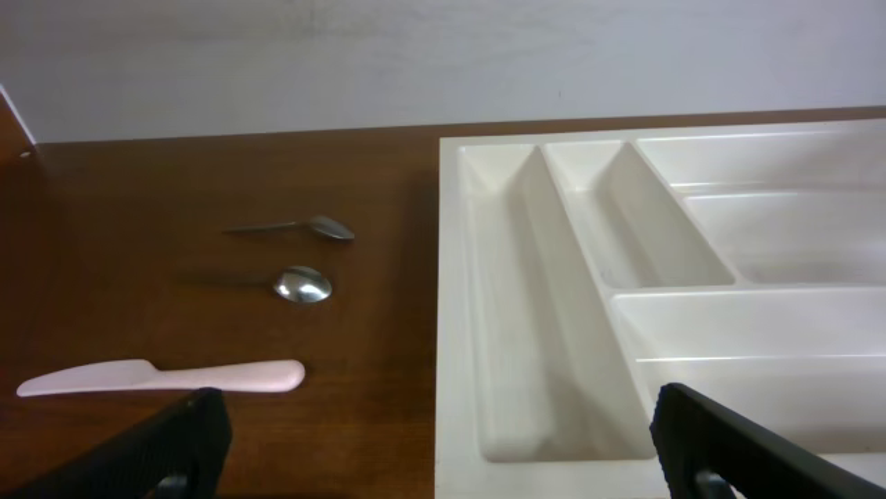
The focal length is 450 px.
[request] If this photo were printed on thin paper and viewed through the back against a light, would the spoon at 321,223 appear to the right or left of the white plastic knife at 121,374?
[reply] left
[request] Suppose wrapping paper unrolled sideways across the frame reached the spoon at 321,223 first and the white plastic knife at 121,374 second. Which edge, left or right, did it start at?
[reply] right
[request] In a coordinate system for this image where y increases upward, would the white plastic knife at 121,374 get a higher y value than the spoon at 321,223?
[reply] no
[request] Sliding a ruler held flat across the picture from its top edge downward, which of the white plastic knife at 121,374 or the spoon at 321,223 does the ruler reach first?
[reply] the spoon
